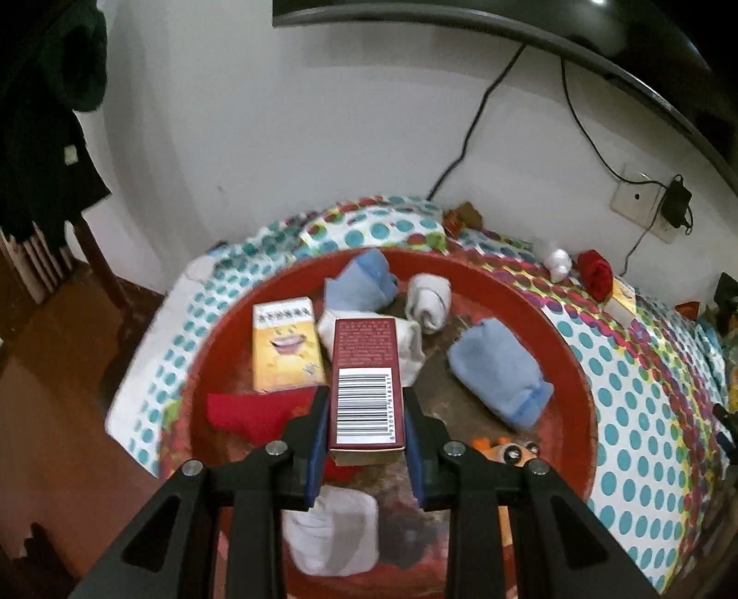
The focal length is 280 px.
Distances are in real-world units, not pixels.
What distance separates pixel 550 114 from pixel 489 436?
41.0 centimetres

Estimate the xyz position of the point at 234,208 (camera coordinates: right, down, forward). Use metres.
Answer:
(-0.295, -0.249, 0.564)

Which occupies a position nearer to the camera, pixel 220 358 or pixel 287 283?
pixel 220 358

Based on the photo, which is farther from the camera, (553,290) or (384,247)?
(553,290)

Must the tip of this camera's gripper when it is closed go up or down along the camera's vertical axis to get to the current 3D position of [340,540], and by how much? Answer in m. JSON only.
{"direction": "down", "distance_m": 0.080}

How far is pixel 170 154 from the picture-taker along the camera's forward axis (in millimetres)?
487

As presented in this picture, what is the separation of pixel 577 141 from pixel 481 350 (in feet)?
1.155

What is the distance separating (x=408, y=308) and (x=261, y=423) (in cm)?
15.9

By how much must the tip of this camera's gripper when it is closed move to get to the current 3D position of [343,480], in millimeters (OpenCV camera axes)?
(-14, 79, 44)

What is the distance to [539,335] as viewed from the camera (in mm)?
240

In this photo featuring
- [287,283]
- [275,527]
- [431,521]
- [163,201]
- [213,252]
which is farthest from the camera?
[163,201]

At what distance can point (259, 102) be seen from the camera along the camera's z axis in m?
0.366

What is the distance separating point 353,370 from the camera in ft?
0.379

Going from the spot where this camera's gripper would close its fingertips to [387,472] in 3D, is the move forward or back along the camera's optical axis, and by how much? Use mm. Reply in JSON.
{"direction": "forward", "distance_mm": 49}

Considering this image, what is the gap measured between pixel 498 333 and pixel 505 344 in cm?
1.1

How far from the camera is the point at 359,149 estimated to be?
0.397 metres

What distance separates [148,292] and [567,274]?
146.5 centimetres

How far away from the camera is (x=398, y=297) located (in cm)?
29.4

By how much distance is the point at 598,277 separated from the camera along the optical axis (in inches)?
11.90

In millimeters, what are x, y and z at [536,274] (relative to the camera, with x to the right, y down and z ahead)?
(244, -62, 346)

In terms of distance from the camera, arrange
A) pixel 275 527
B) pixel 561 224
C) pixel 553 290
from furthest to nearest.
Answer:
pixel 561 224 > pixel 553 290 > pixel 275 527

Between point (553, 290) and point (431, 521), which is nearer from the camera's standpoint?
point (431, 521)

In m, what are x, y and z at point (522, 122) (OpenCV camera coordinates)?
(0.221, -0.272, 0.279)

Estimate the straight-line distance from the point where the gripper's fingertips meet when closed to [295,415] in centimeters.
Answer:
5.1

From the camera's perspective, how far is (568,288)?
329 millimetres

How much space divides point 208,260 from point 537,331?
1.950 ft

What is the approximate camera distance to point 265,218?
1.833 ft
